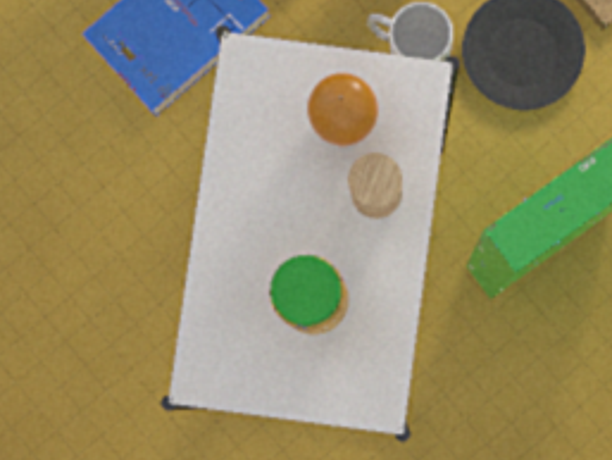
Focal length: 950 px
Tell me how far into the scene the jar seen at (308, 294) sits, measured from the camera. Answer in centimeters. That's 85.4 centimeters.
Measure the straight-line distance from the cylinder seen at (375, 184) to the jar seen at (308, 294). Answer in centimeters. ~12.7 centimeters
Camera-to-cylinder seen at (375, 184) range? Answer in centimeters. The cylinder seen at (375, 184) sits about 90.2 centimeters away.
